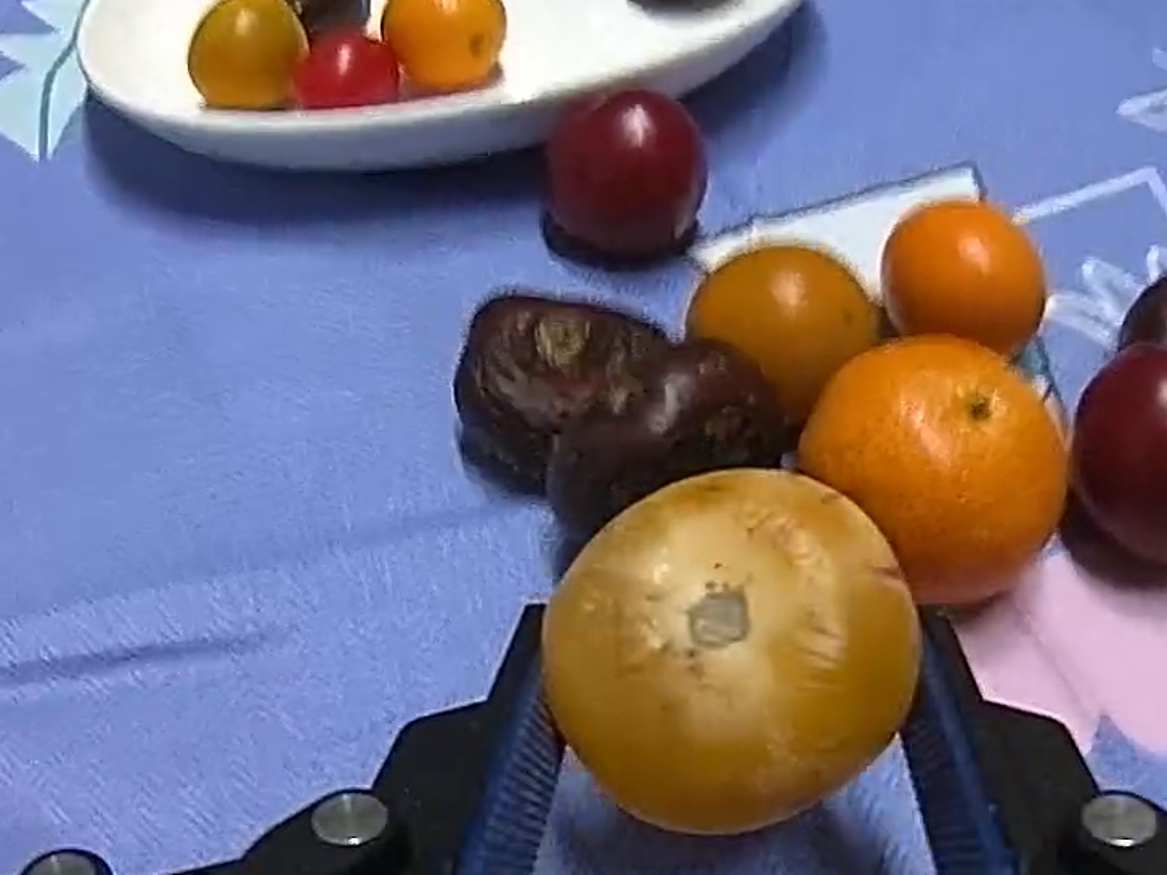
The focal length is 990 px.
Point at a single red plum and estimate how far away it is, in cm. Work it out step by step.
Position in the image: (625, 169)
Endpoints: (625, 90), (625, 265)
Size in pixels = 265 - 90 = 175 px
Physical size ≈ 4.0 cm
Depth = focal length * physical size / size in pixels = 990 * 4.0 / 175 = 22.6 cm
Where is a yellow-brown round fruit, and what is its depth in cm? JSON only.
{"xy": [729, 649], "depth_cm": 10.0}
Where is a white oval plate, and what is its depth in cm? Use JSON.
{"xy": [745, 40], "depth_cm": 25.4}
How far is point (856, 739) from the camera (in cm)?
10.1
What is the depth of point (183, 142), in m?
0.224
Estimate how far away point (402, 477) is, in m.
0.185
